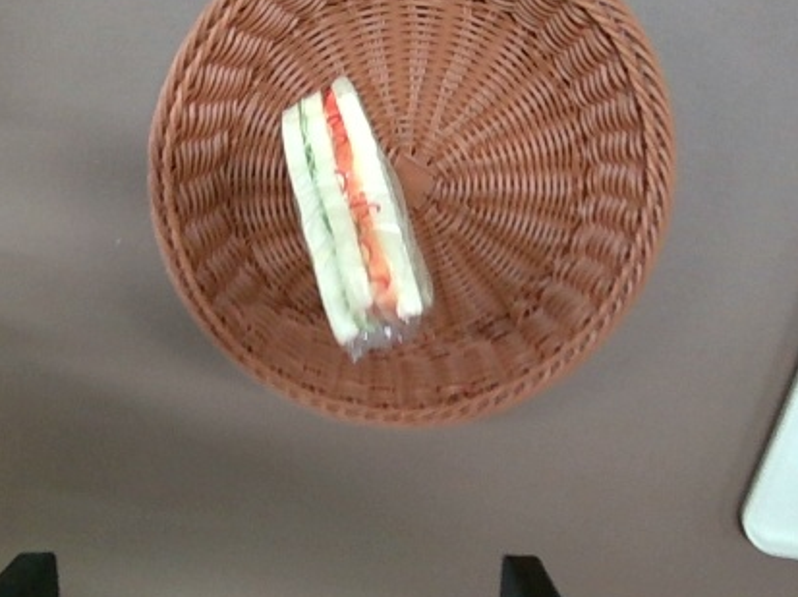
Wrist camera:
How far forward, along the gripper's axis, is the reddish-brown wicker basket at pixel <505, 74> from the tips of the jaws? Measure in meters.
0.297m
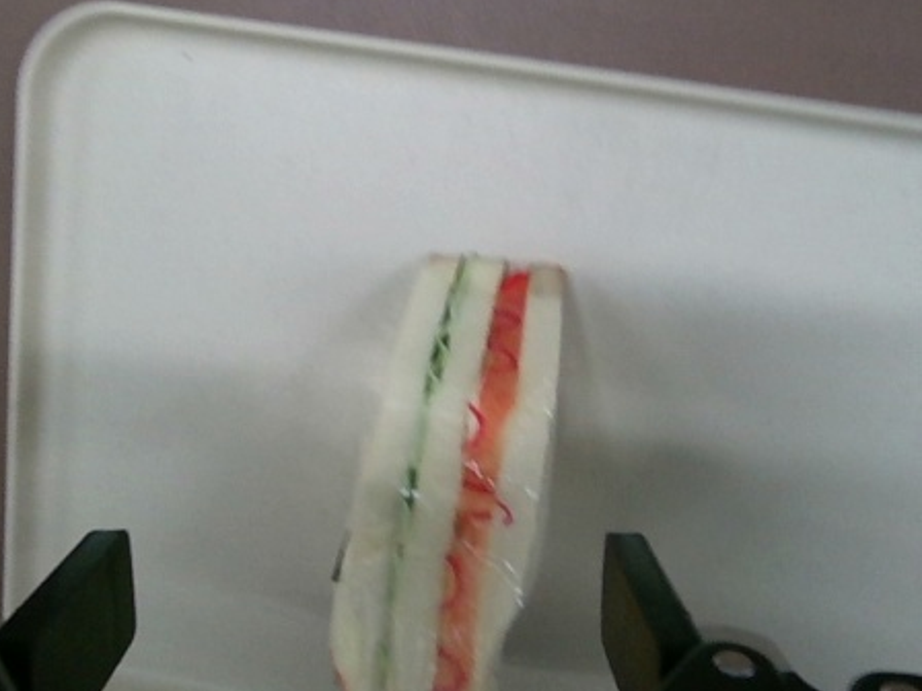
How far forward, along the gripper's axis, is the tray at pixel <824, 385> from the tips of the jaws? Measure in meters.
0.105m
